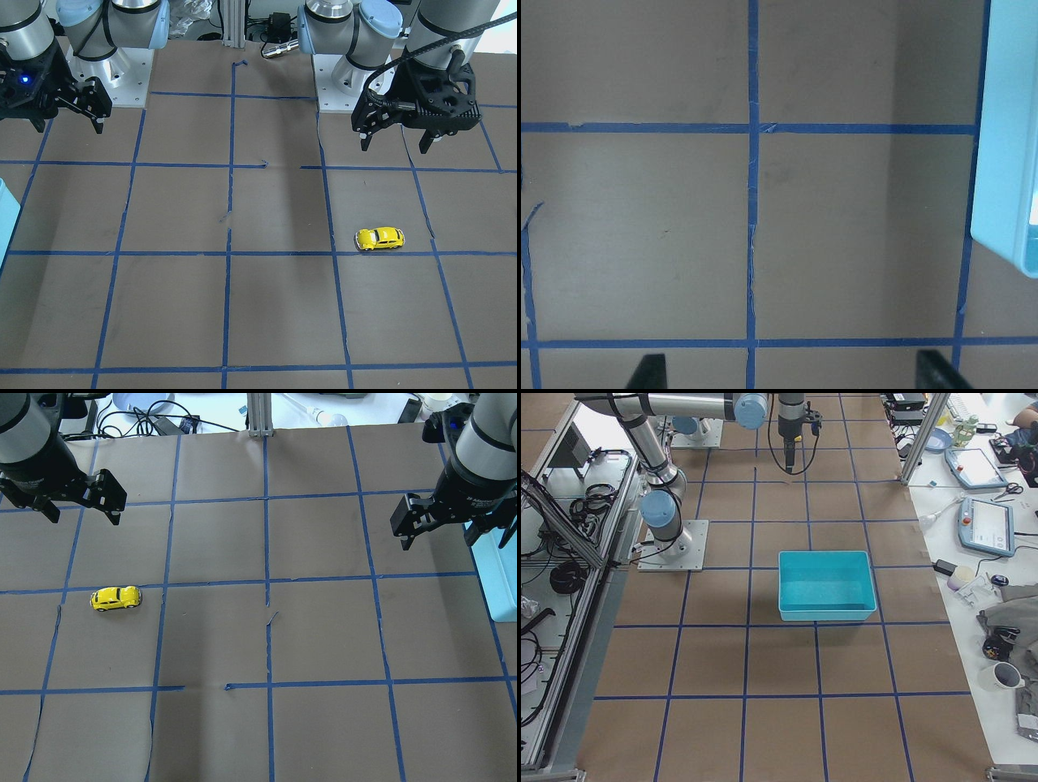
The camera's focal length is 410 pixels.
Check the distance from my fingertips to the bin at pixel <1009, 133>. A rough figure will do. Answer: 332 millimeters.
